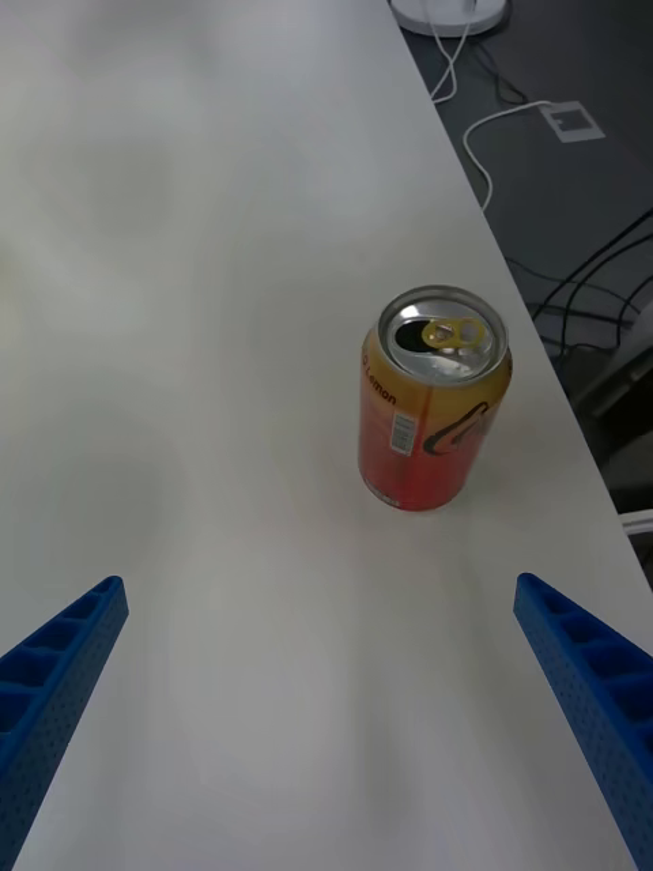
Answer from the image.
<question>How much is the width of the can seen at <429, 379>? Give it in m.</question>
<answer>0.062 m</answer>
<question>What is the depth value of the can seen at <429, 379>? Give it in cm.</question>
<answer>21.6 cm</answer>
